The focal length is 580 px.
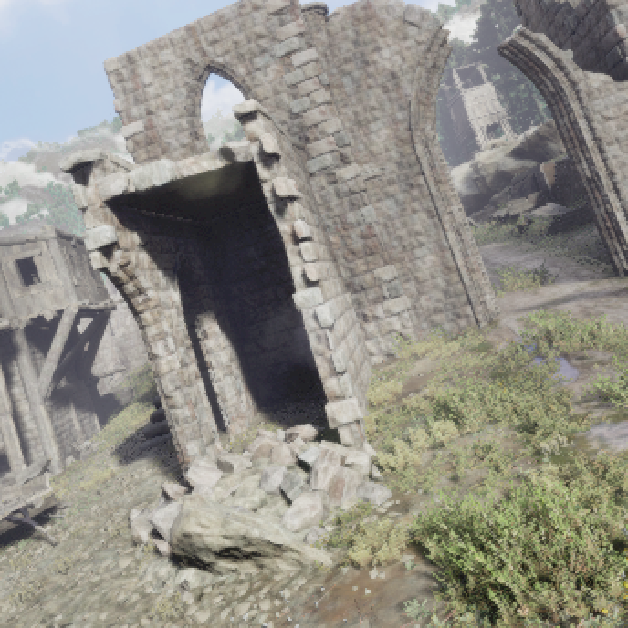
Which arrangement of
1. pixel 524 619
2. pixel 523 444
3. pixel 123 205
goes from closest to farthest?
pixel 524 619, pixel 523 444, pixel 123 205

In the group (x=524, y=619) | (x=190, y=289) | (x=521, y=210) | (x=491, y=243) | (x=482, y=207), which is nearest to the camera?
(x=524, y=619)

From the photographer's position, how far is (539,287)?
17.3 metres

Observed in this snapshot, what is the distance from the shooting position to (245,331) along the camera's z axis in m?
16.2

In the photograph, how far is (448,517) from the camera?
6.90m

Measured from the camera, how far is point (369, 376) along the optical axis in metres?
14.2

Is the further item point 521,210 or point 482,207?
point 482,207

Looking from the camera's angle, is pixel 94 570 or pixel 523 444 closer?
pixel 523 444

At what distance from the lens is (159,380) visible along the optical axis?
11.5m

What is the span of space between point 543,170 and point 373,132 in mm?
24491

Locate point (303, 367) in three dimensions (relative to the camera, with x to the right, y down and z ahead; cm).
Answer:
(-34, 134, 1602)

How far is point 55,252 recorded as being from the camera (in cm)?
1957

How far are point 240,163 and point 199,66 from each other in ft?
21.3

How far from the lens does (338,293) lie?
13.7m

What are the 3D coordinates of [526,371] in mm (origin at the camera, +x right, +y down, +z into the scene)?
(3819, 951, 11383)

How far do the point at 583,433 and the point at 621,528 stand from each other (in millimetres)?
2171

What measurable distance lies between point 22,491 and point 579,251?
59.8ft

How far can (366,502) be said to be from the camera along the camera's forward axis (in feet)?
28.4

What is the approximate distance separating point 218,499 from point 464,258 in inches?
363

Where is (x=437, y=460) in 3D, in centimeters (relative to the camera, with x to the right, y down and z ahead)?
(175, 208, 919)

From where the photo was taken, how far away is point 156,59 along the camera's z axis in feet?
52.0

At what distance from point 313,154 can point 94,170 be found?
6.61m
